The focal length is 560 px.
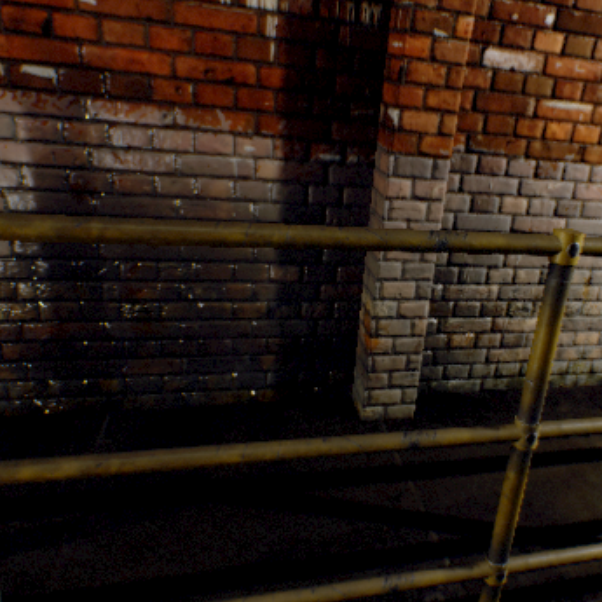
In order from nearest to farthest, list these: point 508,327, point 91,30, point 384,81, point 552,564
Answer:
point 552,564 → point 91,30 → point 384,81 → point 508,327

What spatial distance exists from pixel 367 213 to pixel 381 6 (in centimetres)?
85

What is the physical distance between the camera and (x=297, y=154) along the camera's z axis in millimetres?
2428

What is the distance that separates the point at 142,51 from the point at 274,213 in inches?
30.8

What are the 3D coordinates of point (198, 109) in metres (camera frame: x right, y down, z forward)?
(-0.38, -0.76, 2.32)

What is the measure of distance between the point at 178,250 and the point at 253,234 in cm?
150

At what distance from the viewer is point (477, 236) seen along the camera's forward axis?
116 cm

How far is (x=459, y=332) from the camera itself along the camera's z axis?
2863mm

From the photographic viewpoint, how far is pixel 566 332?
9.69 feet

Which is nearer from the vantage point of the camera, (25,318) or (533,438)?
(533,438)

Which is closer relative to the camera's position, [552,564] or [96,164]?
[552,564]

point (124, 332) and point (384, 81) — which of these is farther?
point (124, 332)

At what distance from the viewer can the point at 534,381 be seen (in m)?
1.31

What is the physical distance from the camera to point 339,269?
8.70 ft

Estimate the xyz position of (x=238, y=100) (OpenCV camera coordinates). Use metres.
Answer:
(-0.23, -0.81, 2.32)

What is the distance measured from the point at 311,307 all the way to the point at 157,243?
1659mm

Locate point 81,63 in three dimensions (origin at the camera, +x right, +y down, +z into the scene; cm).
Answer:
(-78, -87, 222)

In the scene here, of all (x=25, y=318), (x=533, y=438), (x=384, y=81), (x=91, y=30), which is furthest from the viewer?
(x=25, y=318)

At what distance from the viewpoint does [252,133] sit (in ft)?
7.80

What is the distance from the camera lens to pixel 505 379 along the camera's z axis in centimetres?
301

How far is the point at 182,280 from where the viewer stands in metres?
2.58

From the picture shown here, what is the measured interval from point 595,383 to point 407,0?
7.80 feet

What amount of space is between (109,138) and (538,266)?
2076 mm
